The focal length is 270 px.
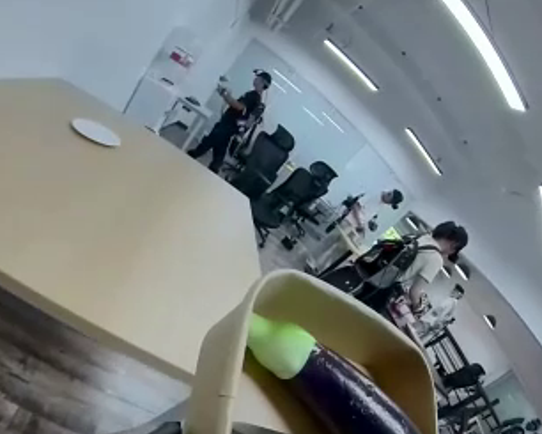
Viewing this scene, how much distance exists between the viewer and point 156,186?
26.09 inches

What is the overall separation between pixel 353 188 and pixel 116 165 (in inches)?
236.92

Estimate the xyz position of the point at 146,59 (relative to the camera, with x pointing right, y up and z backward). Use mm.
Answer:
(-784, 1161, -1716)

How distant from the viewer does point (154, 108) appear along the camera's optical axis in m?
1.99

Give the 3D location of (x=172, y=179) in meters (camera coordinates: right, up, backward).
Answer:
(-0.282, 0.119, -0.771)

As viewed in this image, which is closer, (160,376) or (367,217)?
(160,376)

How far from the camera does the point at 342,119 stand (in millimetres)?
5598

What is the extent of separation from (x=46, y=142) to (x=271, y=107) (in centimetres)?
519.8

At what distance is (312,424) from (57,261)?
0.34m

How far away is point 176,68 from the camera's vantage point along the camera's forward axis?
76.14 inches

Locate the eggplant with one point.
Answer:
(369, 397)

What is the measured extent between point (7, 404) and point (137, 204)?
77.5 centimetres

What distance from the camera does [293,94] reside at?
17.293 ft

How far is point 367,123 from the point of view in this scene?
18.658 ft

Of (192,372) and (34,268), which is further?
(192,372)

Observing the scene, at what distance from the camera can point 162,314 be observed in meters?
0.34

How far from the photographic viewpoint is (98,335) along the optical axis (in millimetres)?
250

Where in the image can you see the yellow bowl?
(224,355)

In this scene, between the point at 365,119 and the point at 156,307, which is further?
the point at 365,119
